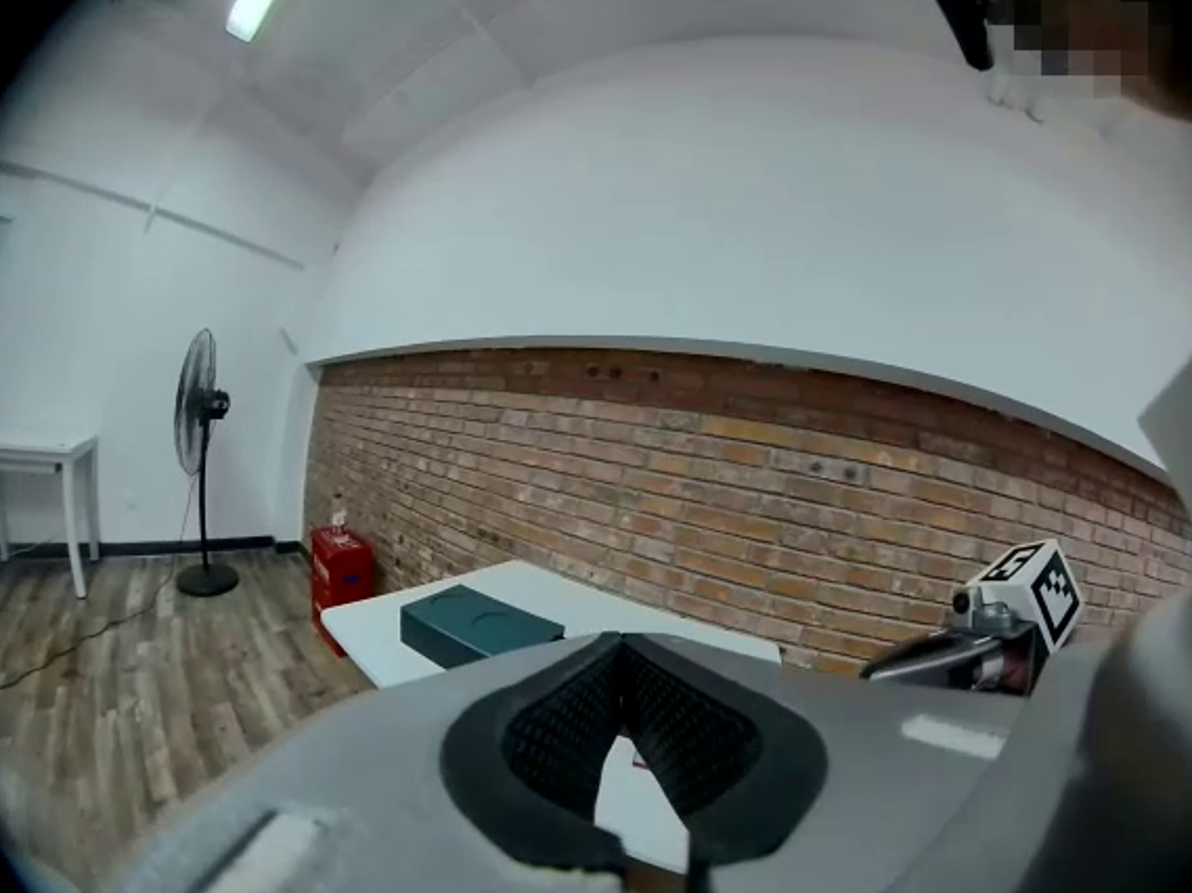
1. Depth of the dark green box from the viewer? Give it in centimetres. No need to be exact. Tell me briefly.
Measured from the camera, the dark green box is 44 cm away.
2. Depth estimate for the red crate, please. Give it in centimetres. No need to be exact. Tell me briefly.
From the viewpoint of this photo, the red crate is 110 cm away.
